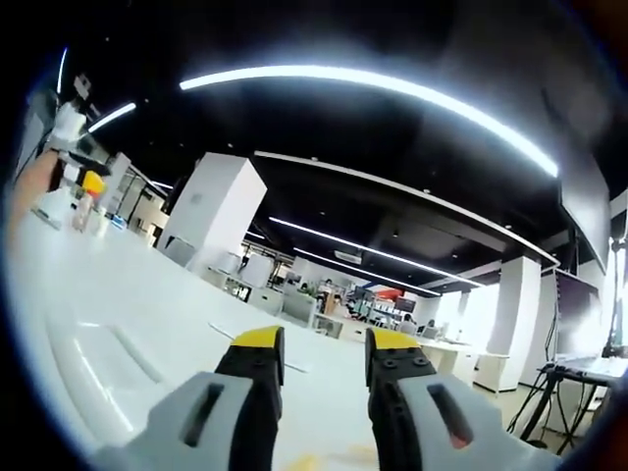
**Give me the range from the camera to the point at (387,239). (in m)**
4.695 m or so.

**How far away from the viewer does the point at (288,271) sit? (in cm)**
The depth is 496.8 cm.

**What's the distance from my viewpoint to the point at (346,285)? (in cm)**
Looks like 503.5 cm.

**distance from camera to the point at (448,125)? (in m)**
Close to 1.831 m.

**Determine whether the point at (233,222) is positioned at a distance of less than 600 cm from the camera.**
Yep

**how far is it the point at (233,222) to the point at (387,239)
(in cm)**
They're about 333.6 cm apart.

